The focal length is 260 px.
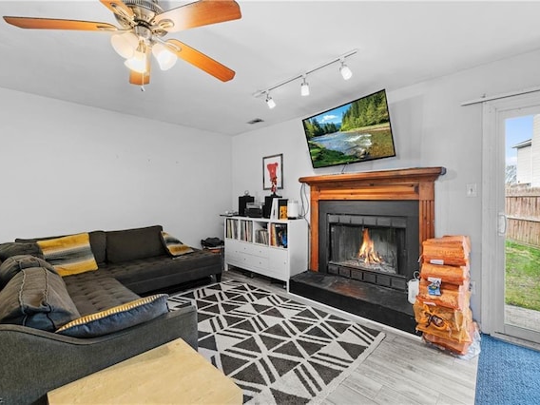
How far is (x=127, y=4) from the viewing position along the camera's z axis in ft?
4.26

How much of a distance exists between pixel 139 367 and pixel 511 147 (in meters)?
3.14

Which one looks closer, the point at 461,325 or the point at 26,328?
the point at 26,328

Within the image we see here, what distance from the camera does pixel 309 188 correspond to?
3.73 m

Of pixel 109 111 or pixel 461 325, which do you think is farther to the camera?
pixel 109 111

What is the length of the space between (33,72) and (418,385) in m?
4.13

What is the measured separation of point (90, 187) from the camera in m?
3.45

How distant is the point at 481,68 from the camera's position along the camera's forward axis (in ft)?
7.63

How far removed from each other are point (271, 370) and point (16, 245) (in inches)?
103

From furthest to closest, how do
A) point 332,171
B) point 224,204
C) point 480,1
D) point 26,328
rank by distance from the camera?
point 224,204 > point 332,171 > point 480,1 > point 26,328

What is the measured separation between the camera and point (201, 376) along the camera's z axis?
1.06 m

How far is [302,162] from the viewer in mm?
3831

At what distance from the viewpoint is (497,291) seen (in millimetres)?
2299

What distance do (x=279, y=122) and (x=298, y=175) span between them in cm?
92

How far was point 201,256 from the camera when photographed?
11.6 feet

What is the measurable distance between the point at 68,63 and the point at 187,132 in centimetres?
204

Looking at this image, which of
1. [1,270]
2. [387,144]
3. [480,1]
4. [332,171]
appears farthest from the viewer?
[332,171]

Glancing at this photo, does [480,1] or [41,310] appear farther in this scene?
[480,1]

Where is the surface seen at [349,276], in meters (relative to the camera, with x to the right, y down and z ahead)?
(1.00, 0.92, 3.23)

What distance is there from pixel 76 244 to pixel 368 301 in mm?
3253

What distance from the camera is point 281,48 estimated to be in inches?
81.7

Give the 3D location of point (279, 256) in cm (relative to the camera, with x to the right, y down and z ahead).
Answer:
(13, 72, 351)

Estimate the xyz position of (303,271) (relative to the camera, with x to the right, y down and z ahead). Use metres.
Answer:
(0.47, 0.95, 3.60)
